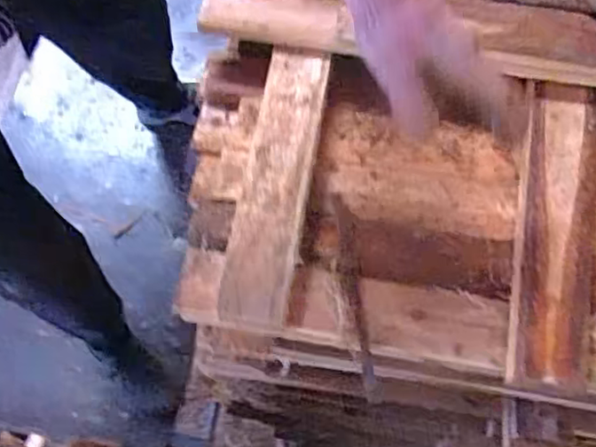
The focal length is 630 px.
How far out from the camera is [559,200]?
0.608m

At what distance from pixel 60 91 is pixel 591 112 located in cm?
103.9

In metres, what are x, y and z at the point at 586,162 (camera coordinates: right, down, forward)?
(0.286, -0.060, 0.629)

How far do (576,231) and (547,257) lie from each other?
41mm

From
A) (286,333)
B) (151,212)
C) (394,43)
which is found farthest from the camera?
(151,212)

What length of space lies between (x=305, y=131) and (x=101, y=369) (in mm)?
658

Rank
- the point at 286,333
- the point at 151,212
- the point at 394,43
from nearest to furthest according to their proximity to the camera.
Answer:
the point at 394,43, the point at 286,333, the point at 151,212

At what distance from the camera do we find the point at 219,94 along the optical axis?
73.6 centimetres

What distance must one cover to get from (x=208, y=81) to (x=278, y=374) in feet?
1.105

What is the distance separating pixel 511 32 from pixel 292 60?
228mm

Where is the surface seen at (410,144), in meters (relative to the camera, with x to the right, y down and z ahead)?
(0.120, -0.085, 0.676)

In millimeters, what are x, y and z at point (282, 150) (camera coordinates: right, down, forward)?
(-16, -74, 639)

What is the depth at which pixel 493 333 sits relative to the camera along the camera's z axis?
59.5cm

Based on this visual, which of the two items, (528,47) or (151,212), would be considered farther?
(151,212)

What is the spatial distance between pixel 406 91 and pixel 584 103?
0.283 m

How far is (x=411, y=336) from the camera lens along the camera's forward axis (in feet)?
1.947

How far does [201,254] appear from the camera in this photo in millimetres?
639

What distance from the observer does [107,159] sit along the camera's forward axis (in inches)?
49.41

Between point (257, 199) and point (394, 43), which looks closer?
point (394, 43)

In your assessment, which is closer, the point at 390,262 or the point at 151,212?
the point at 390,262

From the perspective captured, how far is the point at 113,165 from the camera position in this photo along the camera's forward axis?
4.107 feet

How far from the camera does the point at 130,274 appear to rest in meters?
1.165

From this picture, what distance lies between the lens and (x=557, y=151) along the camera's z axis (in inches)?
24.77
